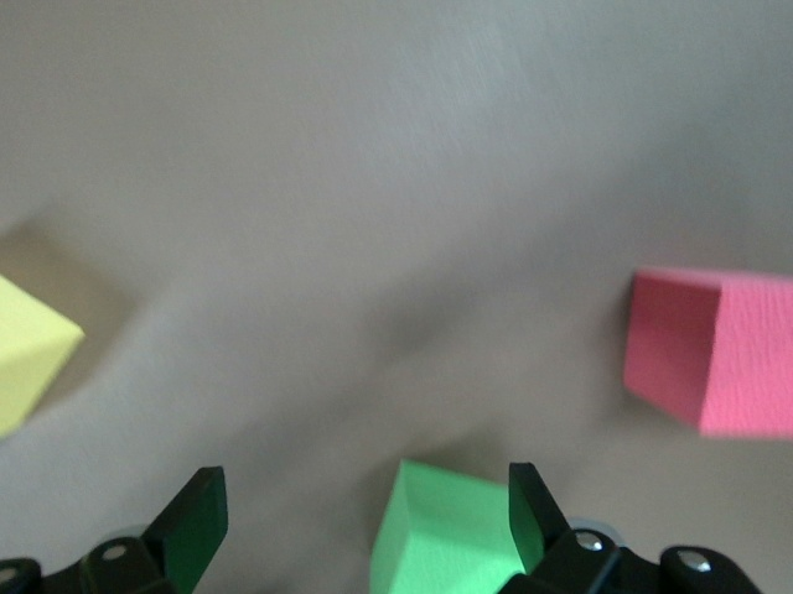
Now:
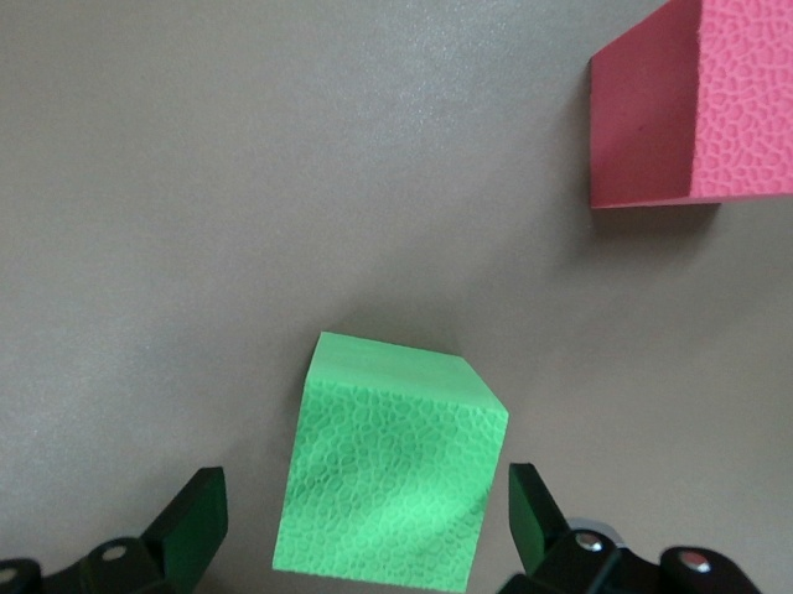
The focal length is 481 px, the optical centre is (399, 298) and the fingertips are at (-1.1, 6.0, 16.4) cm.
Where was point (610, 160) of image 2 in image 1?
[641, 359]
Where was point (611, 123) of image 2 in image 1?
[645, 333]
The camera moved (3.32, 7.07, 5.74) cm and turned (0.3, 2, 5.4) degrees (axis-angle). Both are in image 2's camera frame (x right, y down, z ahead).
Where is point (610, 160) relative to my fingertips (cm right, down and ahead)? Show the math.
Match in image 1: (641, 359)
Lens distortion: small
Without the rotation = (641, 359) rotated by (-0.3, -2, -5.4) degrees = (625, 339)
Disparity in y = 339 - 160 = 179 px
Pixels from centre = 339 - 298 = 41 px
Depth = (focal length × move down - pixels from centre × move ahead) / disparity = (481 × 7.07 - 41 × 5.74) / 179 = (3400.67 - 235.34) / 179 = 3165.33 / 179 = 17.7 cm
Right of the camera = (x - centre x) × depth / focal length = (610 - 399) × 17.7 / 481 = 7.8 cm
Down from the camera = (y - centre y) × depth / focal length = (160 - 298) × 17.7 / 481 = -5.1 cm
Offset = (right, down, depth) - fingertips = (7.8, -5.1, 17.7) - (-1.1, 6.0, 16.4) = (8.9, -11.1, 1.3) cm
Between the fingers? no
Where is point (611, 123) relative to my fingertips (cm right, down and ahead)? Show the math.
Match in image 1: (645, 333)
Lens distortion: small
Without the rotation = (645, 333) rotated by (-0.3, -2, -5.4) degrees = (627, 313)
Disparity in y = 313 - 123 = 190 px
Pixels from centre = 313 - 298 = 15 px
Depth = (focal length × move down - pixels from centre × move ahead) / disparity = (481 × 7.07 - 15 × 5.74) / 190 = (3400.67 - 86.1) / 190 = 3314.57 / 190 = 17.4 cm
Right of the camera = (x - centre x) × depth / focal length = (611 - 399) × 17.4 / 481 = 7.7 cm
Down from the camera = (y - centre y) × depth / focal length = (123 - 298) × 17.4 / 481 = -6.3 cm
Offset = (right, down, depth) - fingertips = (7.7, -6.3, 17.4) - (-1.1, 6.0, 16.4) = (8.8, -12.3, 1.0) cm
Between the fingers? no
